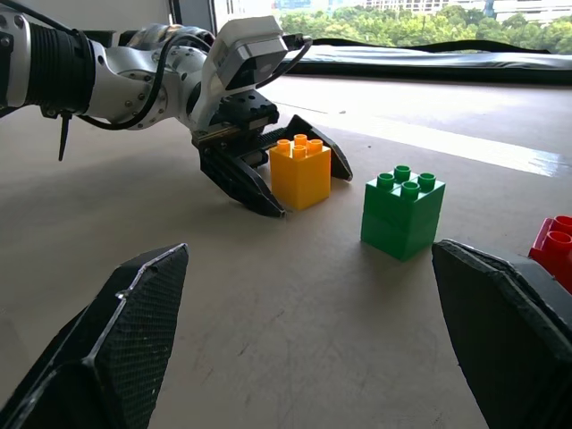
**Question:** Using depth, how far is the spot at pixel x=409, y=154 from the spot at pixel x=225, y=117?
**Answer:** 17.5 centimetres

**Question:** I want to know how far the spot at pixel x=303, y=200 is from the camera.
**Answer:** 26.0 centimetres

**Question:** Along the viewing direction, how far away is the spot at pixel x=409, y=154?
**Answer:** 33.1 centimetres

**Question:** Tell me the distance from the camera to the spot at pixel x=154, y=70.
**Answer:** 29.1 centimetres

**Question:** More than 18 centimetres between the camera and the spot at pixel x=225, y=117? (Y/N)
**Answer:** Y

